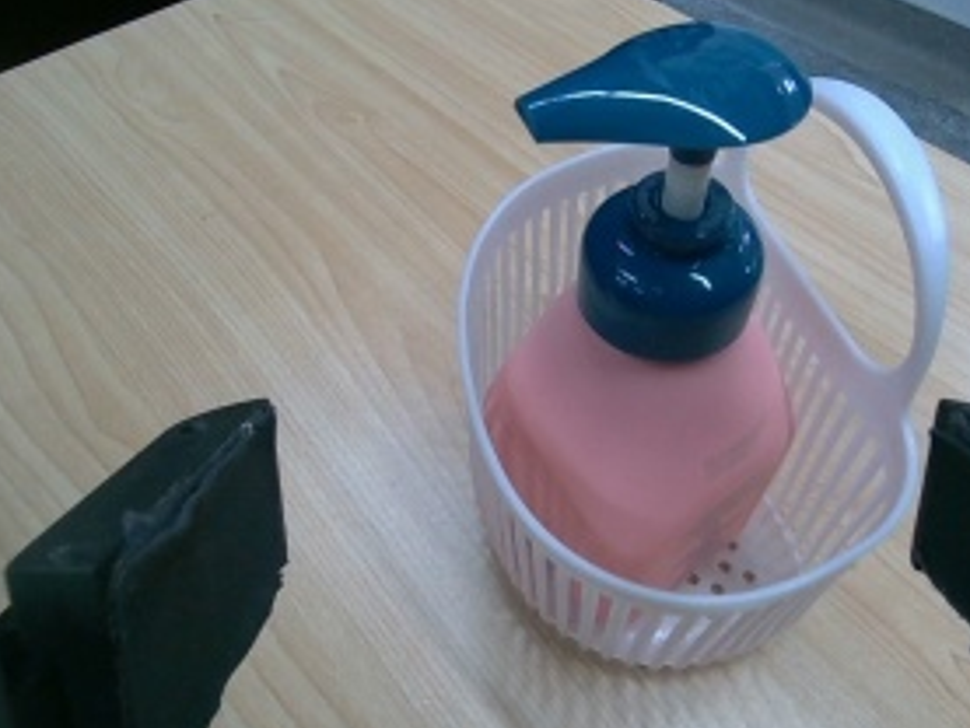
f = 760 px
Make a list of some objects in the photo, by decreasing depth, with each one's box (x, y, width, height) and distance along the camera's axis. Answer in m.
1. white plastic basket: [459, 80, 490, 588]; 0.194 m
2. pink soap dispenser bottle: [483, 24, 329, 564]; 0.165 m

